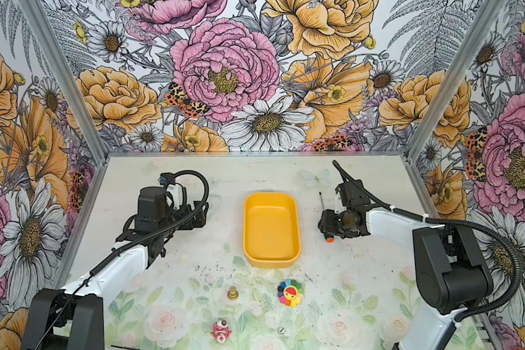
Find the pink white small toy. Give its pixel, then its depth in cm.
(220, 331), 78.8 cm
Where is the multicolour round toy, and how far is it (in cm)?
(290, 293), 88.5 cm
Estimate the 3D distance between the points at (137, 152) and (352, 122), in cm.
82.0
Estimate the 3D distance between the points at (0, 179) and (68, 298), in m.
0.461
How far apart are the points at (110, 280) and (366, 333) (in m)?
0.655
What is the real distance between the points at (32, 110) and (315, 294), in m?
0.914
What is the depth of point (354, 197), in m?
0.811
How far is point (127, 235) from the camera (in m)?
0.660
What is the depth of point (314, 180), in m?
1.168
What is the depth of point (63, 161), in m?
1.026
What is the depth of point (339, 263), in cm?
96.5
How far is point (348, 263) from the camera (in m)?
0.963
